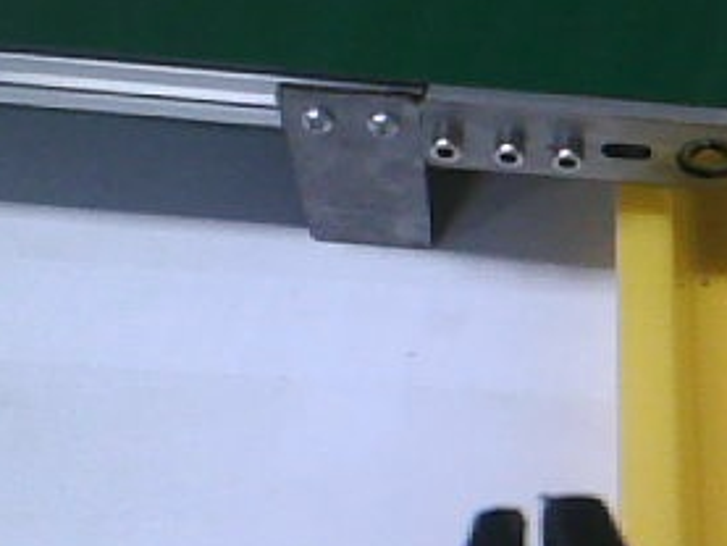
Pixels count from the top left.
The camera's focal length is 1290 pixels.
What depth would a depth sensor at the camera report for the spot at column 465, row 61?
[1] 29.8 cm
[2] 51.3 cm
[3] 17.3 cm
1
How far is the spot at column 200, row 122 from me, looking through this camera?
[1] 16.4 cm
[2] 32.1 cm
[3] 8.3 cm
2
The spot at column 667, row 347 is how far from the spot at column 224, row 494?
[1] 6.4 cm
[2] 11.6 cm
2
